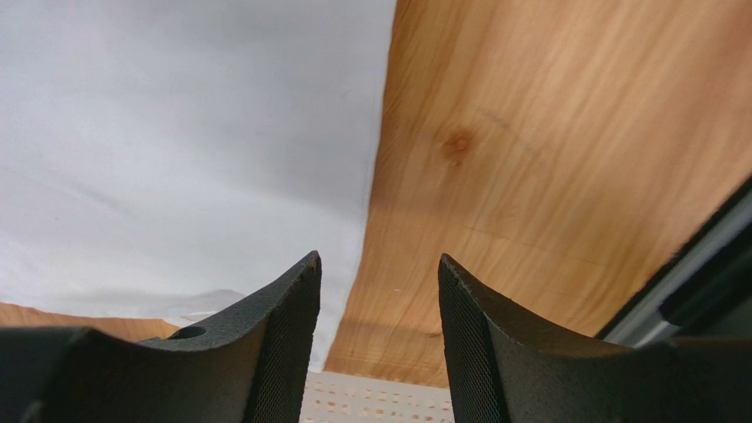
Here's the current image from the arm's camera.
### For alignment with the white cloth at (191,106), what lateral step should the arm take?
8.0 centimeters left

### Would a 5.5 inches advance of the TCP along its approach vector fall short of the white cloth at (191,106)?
no

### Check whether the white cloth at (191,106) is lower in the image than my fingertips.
no

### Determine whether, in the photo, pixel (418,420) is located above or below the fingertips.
below

